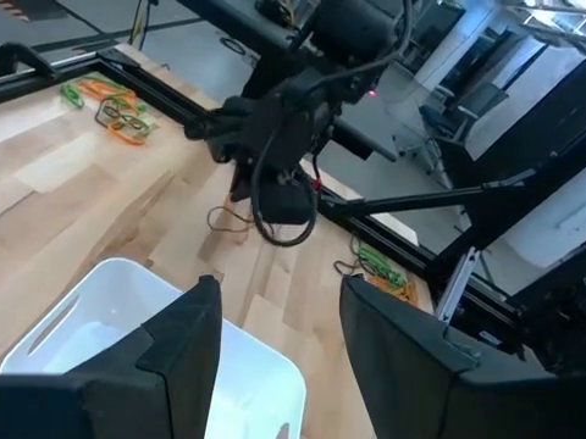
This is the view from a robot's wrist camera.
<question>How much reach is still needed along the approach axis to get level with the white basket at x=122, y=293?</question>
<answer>19.9 cm</answer>
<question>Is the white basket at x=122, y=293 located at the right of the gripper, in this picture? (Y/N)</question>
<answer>N</answer>
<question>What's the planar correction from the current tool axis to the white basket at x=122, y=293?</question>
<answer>11.6 cm left and 11.5 cm down</answer>
